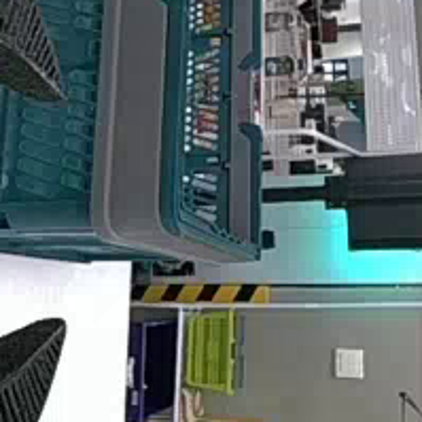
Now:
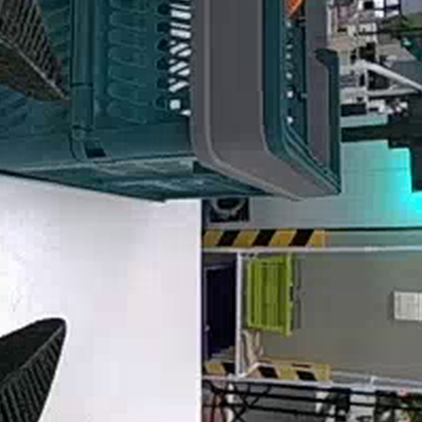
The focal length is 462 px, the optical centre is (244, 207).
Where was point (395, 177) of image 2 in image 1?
[334, 235]
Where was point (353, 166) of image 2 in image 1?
[293, 224]
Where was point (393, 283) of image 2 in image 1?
[334, 340]
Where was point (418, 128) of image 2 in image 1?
[352, 190]
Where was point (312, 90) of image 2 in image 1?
[236, 160]
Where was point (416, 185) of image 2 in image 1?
[353, 244]
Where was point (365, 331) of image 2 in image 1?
[307, 390]
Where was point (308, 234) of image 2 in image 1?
[252, 289]
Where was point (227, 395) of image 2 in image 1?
out of view
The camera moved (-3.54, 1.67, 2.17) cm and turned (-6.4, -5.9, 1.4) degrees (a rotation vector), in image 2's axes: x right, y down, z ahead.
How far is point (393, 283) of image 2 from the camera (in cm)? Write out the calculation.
Match in image 1: (334, 340)
Lens distortion: small
With the camera's turn undone = (334, 340) rotated by (6.4, 5.9, -1.4) degrees = (384, 285)
Disparity in x = 384 - 393 = -9 px, too small to triangulate
Estimated depth ≈ 210.6 cm
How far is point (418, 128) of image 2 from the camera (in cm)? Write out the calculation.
Match in image 1: (352, 190)
Lens distortion: small
With the camera's turn undone = (352, 190) rotated by (6.4, 5.9, -1.4) degrees = (404, 133)
Disparity in x = 404 - 418 = -14 px
Pixels from centre = 404 - 244 = 160 px
Depth = (focal length · move right - pixels from centre · move ahead) / disparity = (462 · (-3.54) - 160 · 2.17) / (-14) = (-1635.48 - 347.2) / (-14) = -1982.68 / (-14) = 141.6 cm
